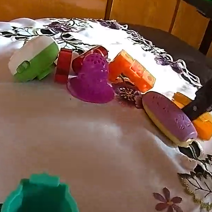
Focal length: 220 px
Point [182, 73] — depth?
Roughly 15.7 inches
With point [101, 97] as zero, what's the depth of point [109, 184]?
Roughly -3.4 inches
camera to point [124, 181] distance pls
Roughly 6.3 inches
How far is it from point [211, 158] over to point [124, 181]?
Roughly 4.9 inches
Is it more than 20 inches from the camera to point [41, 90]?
No
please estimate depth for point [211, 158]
Roughly 8.6 inches
